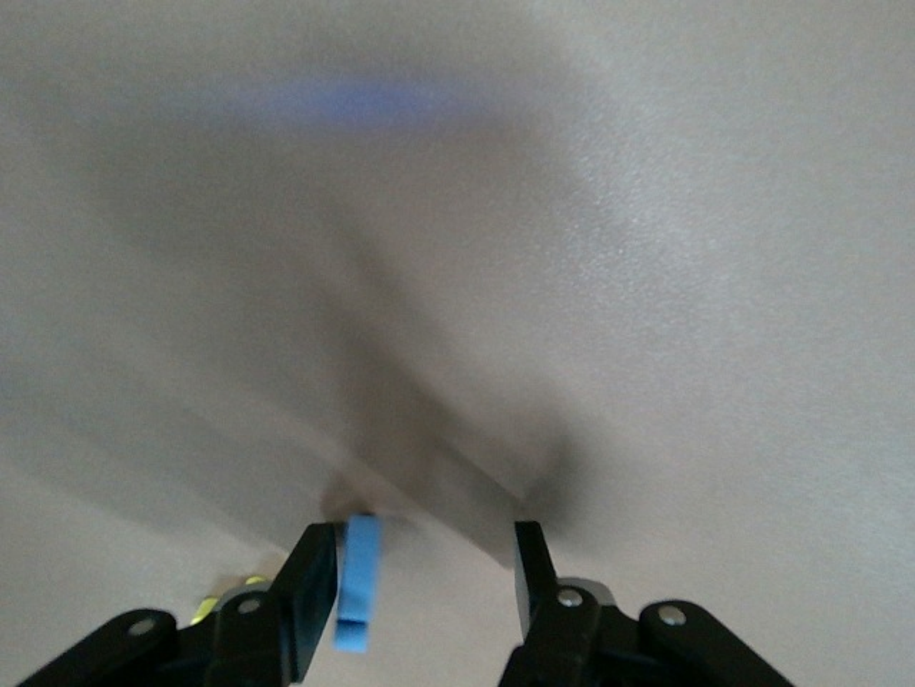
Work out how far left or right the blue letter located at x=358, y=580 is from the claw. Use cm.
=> 1.6 cm left
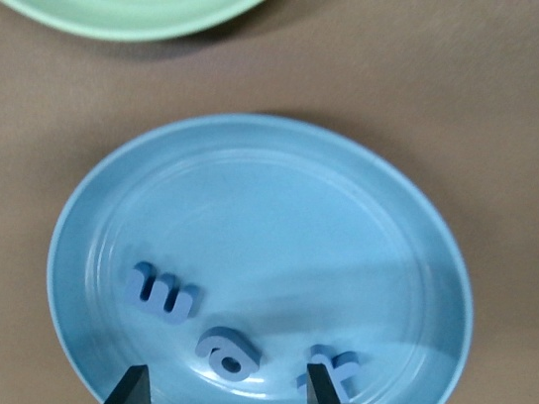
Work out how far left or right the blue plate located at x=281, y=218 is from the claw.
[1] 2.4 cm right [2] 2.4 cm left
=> [1] 2.4 cm right
